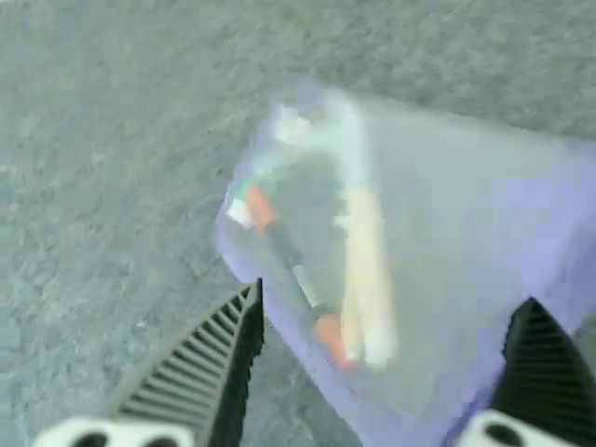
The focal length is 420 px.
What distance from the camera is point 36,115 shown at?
31.7 cm

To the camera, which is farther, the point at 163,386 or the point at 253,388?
the point at 253,388

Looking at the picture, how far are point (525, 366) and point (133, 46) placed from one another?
1.138 feet

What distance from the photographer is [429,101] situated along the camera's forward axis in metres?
0.34

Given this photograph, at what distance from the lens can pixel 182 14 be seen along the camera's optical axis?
0.34 m

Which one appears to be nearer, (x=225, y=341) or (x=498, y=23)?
(x=225, y=341)

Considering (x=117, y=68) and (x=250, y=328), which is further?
(x=117, y=68)

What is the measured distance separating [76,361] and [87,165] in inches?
5.46

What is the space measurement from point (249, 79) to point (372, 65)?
0.327ft

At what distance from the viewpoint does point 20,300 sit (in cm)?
28.9

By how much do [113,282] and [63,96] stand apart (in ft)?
0.49

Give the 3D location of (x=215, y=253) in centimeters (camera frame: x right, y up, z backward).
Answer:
(-5.8, -2.2, -30.2)

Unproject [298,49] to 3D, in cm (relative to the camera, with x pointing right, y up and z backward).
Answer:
(0.2, 14.0, -34.1)

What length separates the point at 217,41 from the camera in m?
0.34

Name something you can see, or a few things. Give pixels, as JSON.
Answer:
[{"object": "translucent purple pouch", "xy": [410, 279]}]

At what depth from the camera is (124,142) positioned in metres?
0.32

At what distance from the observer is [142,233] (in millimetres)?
303

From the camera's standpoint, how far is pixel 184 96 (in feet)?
1.07
